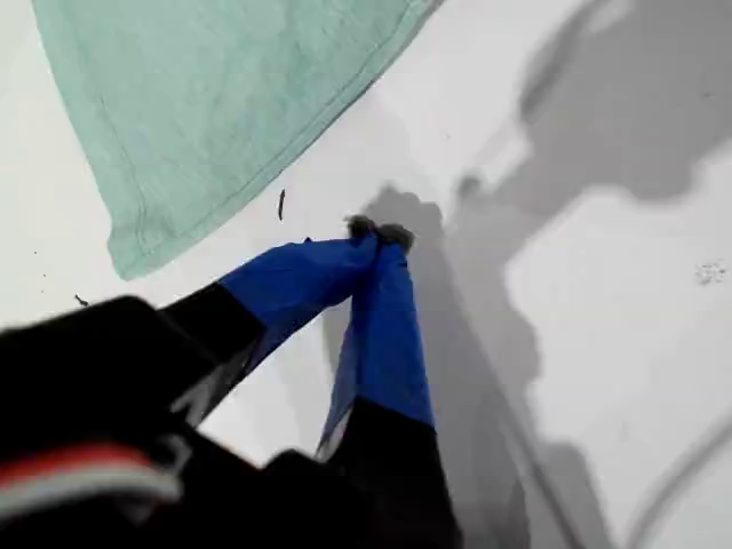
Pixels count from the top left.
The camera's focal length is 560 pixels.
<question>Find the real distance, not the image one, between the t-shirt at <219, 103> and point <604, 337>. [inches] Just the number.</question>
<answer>6.4</answer>
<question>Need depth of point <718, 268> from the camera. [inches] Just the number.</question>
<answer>5.6</answer>
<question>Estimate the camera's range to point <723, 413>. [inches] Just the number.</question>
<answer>5.7</answer>
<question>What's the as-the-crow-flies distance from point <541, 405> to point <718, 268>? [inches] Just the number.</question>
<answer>2.4</answer>
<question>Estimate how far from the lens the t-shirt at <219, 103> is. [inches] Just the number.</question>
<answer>8.7</answer>
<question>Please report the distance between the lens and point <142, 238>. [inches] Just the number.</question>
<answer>10.1</answer>
